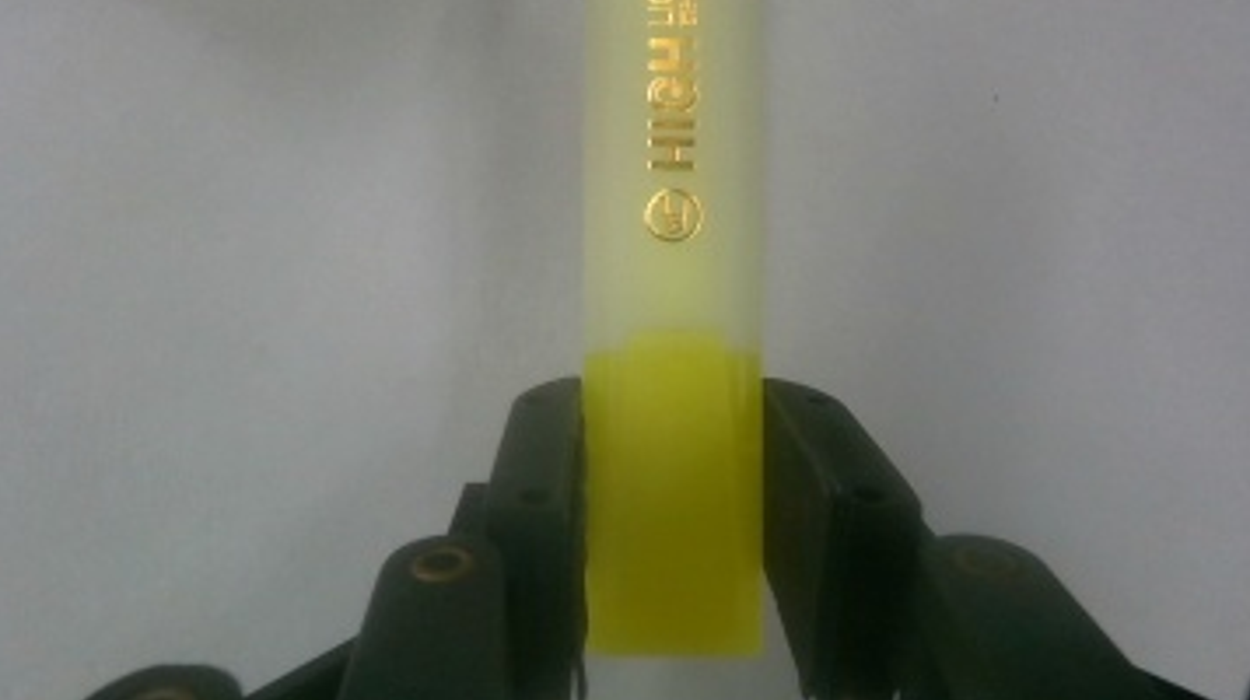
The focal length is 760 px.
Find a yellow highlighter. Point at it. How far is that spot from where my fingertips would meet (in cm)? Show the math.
Where the fingertips would meet: at (663, 446), depth ≈ 11.4 cm
Yellow highlighter: at (674, 166), depth ≈ 8.5 cm
Ahead = object depth - fingertip depth = 8.5 - 11.4 = -2.9 cm
Right of the fingertips ≈ -0.1 cm
Down from the fingertips ≈ -3.3 cm
Distance = sqrt(ahead^2 + right^2 + down^2) = sqrt((-2.9)^2 + (-0.1)^2 + (-3.3)^2) = 4.4 cm
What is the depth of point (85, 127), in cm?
13.4
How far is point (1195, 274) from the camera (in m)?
0.150
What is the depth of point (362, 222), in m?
0.136
